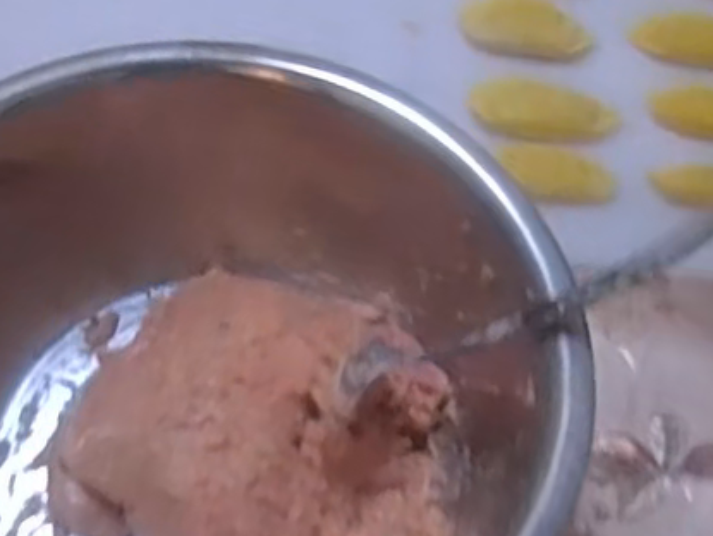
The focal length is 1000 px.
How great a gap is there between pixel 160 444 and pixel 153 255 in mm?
111

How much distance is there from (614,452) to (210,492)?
177 millimetres

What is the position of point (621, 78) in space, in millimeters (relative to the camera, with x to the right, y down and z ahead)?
(137, -100, 542)

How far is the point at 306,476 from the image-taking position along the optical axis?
0.370 m

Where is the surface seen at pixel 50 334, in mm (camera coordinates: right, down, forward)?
(-132, 29, 423)

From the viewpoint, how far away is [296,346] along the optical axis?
0.390 m

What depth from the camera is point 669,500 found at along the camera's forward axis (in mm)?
419

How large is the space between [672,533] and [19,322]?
0.911 ft

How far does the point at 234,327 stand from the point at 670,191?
0.231m

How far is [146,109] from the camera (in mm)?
415

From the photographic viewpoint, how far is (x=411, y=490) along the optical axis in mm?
398

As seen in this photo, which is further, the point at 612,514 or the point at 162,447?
the point at 612,514

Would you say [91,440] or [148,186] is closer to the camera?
[91,440]

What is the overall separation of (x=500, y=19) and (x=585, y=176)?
13.2 cm

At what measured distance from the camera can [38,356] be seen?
16.53 inches

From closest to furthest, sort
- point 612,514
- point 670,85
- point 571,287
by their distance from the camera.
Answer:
point 571,287, point 612,514, point 670,85

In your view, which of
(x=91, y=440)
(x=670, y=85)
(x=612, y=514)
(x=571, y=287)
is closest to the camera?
(x=571, y=287)

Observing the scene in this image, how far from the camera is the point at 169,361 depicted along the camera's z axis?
382mm

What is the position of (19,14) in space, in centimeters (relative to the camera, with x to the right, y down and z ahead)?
(-18.9, -14.2, 54.4)

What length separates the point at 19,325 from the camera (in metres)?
0.412

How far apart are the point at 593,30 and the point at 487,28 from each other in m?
0.057

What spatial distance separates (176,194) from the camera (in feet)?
1.430
